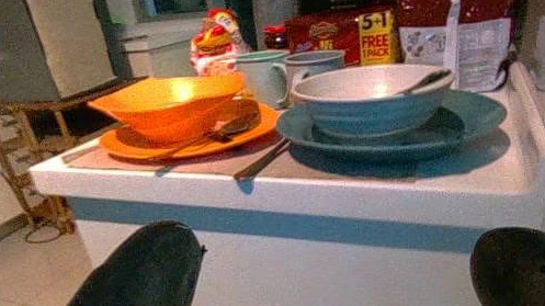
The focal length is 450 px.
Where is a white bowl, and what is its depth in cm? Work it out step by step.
Location: (382, 114)
Opposite edges: (306, 109), (443, 97)
Size in pixels = √((443 - 306)² + (109 - 97)²) = 138 px
Physical size ≈ 12.3 cm
Distance = focal length × physical size / size in pixels = 450 × 12.3 / 138 = 40.1 cm
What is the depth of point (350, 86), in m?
0.503
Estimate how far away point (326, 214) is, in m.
0.409
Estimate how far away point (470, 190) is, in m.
0.358
